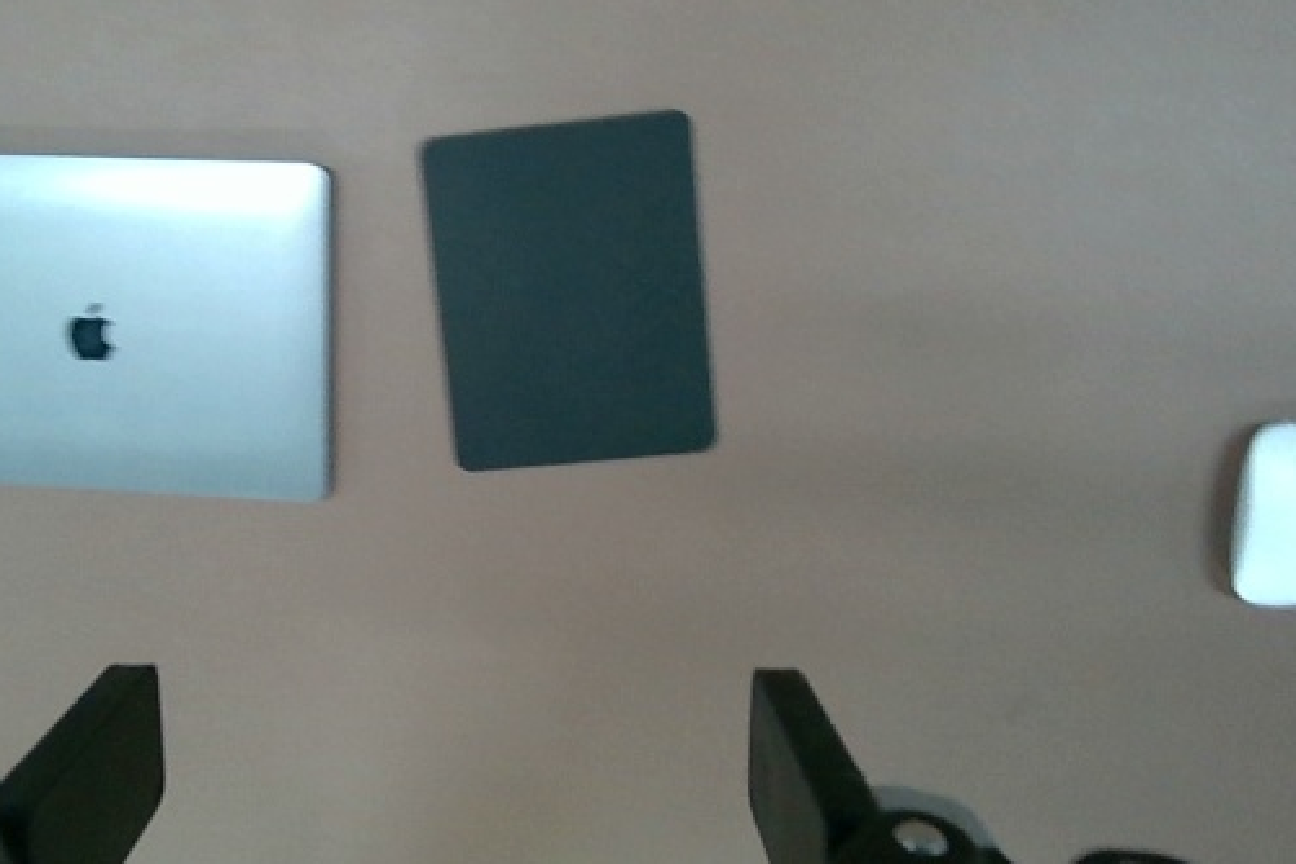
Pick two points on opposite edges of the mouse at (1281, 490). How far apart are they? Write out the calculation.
Real span ≈ 11.2 cm
Edge pixels: (1281, 422), (1281, 606)
Apparent span = 606 - 422 = 184 px
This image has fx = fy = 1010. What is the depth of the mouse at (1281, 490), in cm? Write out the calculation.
Depth = focal length * real span / apparent span = 1010 * 11.2 / 184 = 61.5 cm
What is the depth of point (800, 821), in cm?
12.4
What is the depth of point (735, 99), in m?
0.59
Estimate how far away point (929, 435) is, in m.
0.61
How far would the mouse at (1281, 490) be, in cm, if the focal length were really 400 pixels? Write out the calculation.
Depth = focal length * real span / apparent span = 400 * 11.2 / 184 = 24.3 cm
